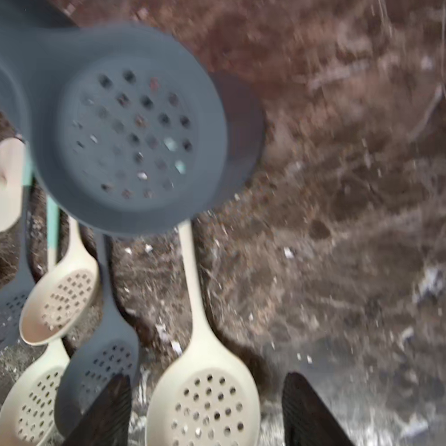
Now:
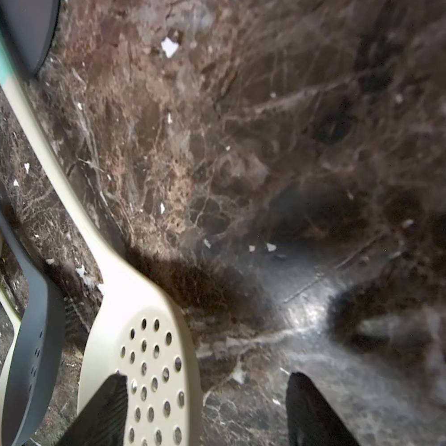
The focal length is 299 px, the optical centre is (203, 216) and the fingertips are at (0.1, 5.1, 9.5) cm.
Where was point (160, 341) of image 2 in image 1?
[225, 391]
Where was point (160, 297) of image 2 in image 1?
[238, 364]
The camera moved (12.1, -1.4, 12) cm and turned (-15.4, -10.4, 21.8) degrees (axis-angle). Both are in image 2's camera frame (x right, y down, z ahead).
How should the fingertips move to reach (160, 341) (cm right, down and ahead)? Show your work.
Same point in image 1: (225, 391)
Lens distortion: small
Corrected for the turn = (225, 391) rotated by (15.4, 10.4, -21.8) degrees = (321, 274)
Shift in x = 321 − 160 = 161 px
Pixels from centre = 321 − 203 = 118 px
Depth = (focal length × move right − pixels from centre × move ahead) / shift = (299 × 12.1 − 118 × 12) / 161 = (3617.9 − 1416) / 161 = 2201.9 / 161 = 13.7 cm
Right of the camera ≈ -1.9 cm
Down from the camera ≈ 5.3 cm
From the fingertips = (right, down, depth) − fingertips = (-1.9, 5.3, 13.7) − (0.1, 5.1, 9.5) = (-2.0, 0.2, 4.2) cm
Between the fingers? no
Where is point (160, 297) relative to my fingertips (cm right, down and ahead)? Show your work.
Same point in image 1: (238, 364)
Lens distortion: small
Corrected for the turn = (238, 364) rotated by (15.4, 10.4, -21.8) degrees = (325, 248)
Shift in x = 325 − 160 = 165 px
Pixels from centre = 325 − 203 = 122 px
Depth = (focal length × move right − pixels from centre × move ahead) / shift = (299 × 12.1 − 122 × 12) / 165 = (3617.9 − 1464) / 165 = 2153.9 / 165 = 13.1 cm
Right of the camera ≈ -1.9 cm
Down from the camera ≈ 3.3 cm
From the fingertips = (right, down, depth) − fingertips = (-1.9, 3.3, 13.1) − (0.1, 5.1, 9.5) = (-2.0, -1.8, 3.6) cm
Between the fingers? no
